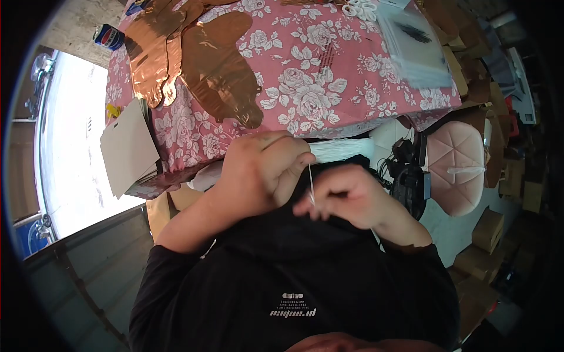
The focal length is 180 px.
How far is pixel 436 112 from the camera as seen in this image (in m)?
0.403

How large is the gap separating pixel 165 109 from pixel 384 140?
2.394 feet

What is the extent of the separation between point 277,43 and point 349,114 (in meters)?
0.197

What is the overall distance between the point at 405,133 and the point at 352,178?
2.104 feet

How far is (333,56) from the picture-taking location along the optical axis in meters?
0.295

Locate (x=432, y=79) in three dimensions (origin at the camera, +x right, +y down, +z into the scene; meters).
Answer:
(0.372, -0.228, 0.296)

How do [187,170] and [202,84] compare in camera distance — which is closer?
[202,84]

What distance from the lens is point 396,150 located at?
2.130 ft

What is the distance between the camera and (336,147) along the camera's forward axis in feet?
1.599

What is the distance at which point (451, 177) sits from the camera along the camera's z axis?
537 mm

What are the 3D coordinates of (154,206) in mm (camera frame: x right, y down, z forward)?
(-738, 206, 814)

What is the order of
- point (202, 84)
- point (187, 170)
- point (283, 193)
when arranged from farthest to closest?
point (187, 170), point (202, 84), point (283, 193)

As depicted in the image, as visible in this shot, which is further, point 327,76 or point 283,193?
point 327,76

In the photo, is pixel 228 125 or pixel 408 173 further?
pixel 408 173

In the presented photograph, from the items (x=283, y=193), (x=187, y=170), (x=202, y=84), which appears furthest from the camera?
(x=187, y=170)

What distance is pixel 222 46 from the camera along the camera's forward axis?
0.943 ft

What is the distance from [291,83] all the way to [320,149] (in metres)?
0.233

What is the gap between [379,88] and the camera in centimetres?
30.0

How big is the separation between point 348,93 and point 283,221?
0.257m

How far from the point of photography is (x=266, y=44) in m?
0.290

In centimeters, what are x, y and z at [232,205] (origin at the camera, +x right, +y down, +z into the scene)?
(-6.2, 4.3, 20.9)

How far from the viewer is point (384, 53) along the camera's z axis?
0.291 m

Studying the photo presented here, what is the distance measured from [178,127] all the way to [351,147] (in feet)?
1.441
